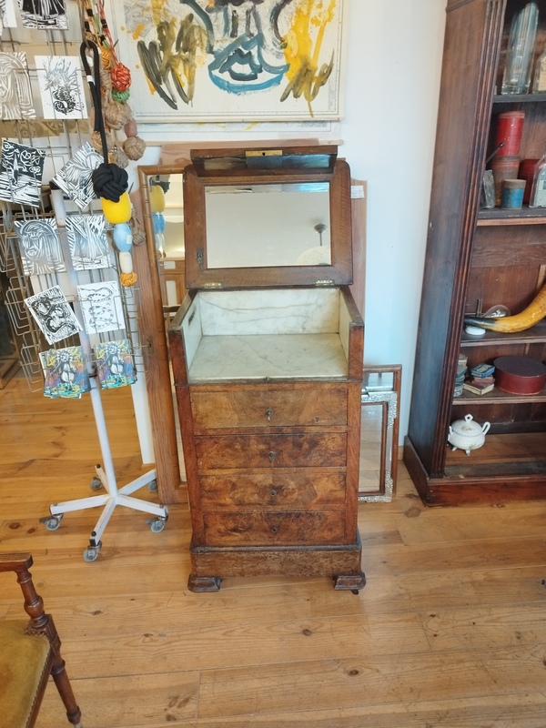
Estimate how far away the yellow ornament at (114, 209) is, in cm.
147.0
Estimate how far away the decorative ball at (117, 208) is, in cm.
147.0
